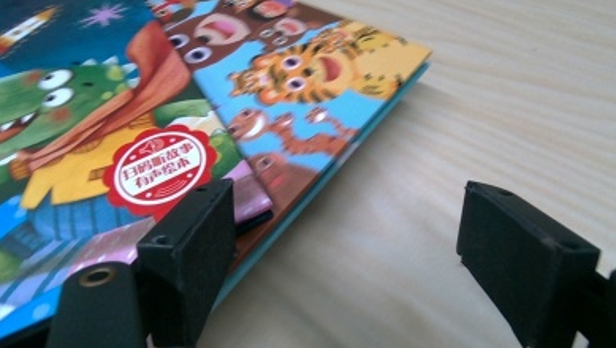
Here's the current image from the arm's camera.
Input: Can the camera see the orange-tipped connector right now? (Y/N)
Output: N
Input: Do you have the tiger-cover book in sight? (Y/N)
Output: Y
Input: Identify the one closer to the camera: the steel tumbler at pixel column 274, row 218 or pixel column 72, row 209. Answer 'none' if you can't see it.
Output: none
